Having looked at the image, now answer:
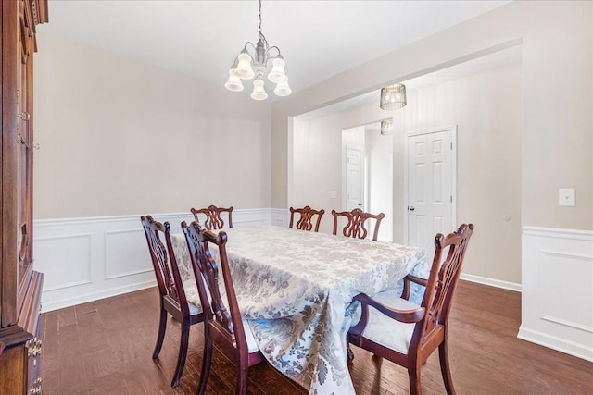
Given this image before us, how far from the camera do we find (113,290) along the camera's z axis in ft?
9.93

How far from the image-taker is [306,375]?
3.98 feet

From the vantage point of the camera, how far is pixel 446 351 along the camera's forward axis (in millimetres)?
1448

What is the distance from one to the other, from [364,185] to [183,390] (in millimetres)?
5215

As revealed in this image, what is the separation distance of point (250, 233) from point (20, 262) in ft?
5.05

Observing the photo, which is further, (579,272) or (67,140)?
(67,140)

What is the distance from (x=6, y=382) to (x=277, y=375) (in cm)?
134

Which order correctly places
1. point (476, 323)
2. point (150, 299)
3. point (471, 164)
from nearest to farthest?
point (476, 323)
point (150, 299)
point (471, 164)

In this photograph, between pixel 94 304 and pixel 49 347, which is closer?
pixel 49 347

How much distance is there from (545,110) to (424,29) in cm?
122

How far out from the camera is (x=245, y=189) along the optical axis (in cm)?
422

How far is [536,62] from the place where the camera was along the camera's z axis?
207cm

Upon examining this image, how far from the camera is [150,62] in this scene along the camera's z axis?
10.5 ft

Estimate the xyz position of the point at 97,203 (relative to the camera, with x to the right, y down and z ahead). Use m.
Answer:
(-2.10, 0.07, 2.94)

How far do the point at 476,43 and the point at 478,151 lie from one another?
154 centimetres

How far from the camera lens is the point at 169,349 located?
1993mm

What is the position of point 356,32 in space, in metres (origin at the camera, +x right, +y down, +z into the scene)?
(0.56, -1.55, 2.62)

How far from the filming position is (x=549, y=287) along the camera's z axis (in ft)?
6.64

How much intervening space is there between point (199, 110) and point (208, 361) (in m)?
3.14

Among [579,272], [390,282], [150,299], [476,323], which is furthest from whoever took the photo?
[150,299]

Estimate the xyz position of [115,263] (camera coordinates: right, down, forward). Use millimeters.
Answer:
(-1987, 721, 3057)

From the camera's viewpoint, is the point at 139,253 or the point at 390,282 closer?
the point at 390,282

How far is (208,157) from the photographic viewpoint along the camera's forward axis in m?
3.81
